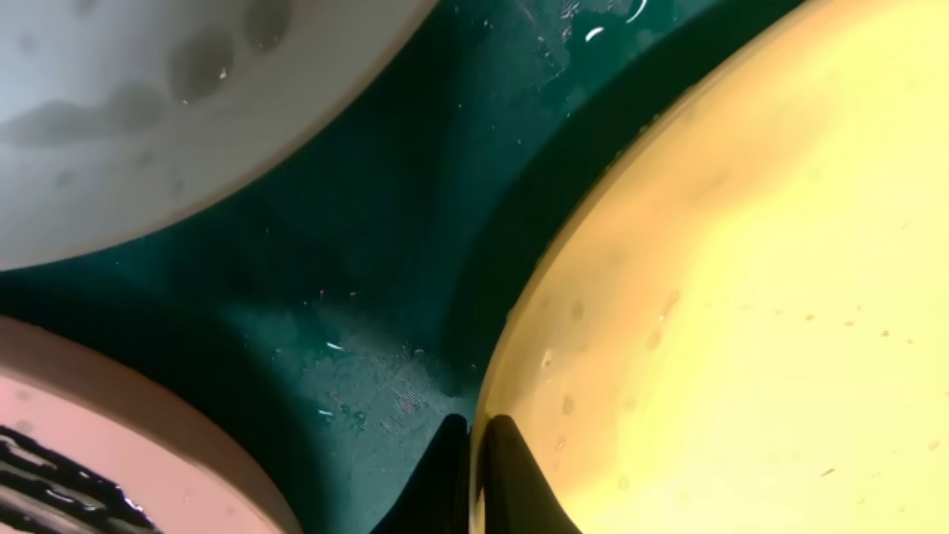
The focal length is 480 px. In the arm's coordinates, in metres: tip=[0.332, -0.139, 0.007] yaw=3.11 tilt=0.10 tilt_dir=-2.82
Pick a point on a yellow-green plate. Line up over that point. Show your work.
Yellow-green plate: pixel (742, 297)
Spot straight below the gripper: (467, 397)
Error right in the image ≈ 0.058 m
Error up in the image ≈ 0.024 m
Image right, in the arm's axes = (cos(yaw), sin(yaw)) = (cos(3.11), sin(3.11)) = (-1.000, 0.032)
Image up, in the arm's axes = (-sin(yaw), cos(yaw)) = (-0.032, -1.000)
Move = error right * image right + error up * image up = 0.058 * (-1.000, 0.032) + 0.024 * (-0.032, -1.000) = (-0.059, -0.022) m
Target = tip + move = (0.332, -0.139) + (-0.059, -0.022) = (0.273, -0.161) m
Length of the move = sqrt((-0.059)^2 + (-0.022)^2) = 0.063 m
Lined up before the move (within 0.02 m)? 0.063 >= 0.02, so no
